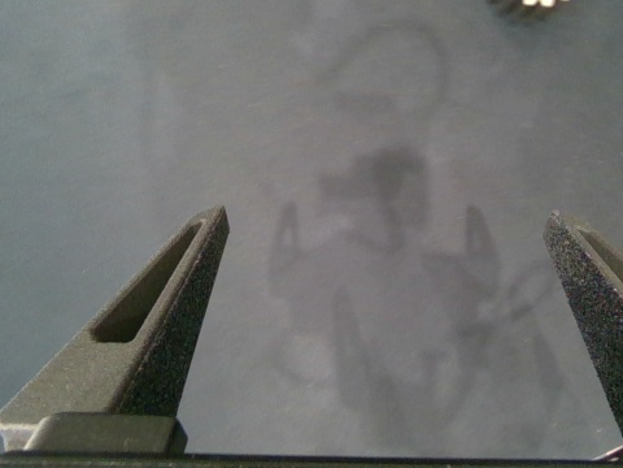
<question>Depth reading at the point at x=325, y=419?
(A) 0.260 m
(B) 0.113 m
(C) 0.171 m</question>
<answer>A</answer>
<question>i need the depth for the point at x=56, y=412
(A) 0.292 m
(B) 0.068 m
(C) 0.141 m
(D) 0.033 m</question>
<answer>B</answer>
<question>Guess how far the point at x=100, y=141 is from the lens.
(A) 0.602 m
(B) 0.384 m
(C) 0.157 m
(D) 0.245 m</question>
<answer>D</answer>
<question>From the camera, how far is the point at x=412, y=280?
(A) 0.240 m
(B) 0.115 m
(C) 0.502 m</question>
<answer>A</answer>
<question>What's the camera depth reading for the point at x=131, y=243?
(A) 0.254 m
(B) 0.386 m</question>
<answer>A</answer>
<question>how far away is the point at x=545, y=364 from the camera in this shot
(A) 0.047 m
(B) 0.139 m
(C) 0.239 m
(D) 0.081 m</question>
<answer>C</answer>
